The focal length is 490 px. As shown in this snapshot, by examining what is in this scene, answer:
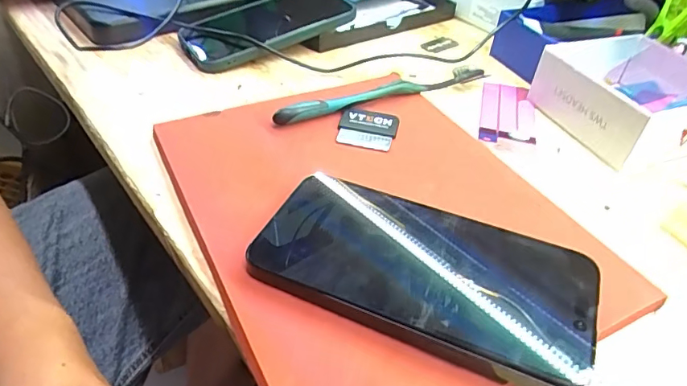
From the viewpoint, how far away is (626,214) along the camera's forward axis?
0.968 ft

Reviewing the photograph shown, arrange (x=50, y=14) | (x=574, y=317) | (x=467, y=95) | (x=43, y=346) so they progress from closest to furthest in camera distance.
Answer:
(x=43, y=346), (x=574, y=317), (x=467, y=95), (x=50, y=14)

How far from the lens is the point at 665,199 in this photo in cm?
30.6

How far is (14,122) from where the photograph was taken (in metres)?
0.742

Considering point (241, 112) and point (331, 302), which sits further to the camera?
point (241, 112)

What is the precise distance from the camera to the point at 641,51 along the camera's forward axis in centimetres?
38.1

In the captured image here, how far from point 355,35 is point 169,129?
19.5cm

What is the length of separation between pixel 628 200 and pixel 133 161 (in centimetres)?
30.6

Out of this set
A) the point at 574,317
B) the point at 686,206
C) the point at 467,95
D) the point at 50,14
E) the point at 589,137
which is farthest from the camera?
the point at 50,14

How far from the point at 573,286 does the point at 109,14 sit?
40.3cm

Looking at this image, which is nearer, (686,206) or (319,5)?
(686,206)

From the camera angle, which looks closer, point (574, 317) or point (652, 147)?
point (574, 317)

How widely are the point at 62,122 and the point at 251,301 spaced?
0.668 meters

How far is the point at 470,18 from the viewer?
485mm

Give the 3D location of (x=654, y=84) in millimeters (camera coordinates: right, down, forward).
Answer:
(239, -84, 378)

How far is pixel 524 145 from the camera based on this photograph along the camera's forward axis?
347mm

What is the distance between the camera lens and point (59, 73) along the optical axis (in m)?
0.375

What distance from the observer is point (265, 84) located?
1.258 ft

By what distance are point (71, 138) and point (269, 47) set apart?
1.814ft

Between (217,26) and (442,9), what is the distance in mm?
228

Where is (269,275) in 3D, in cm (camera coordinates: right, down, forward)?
(-3.5, 3.9, 23.2)

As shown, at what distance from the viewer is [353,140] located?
0.328 metres

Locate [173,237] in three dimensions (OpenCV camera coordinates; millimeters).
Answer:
(-92, 24, 266)
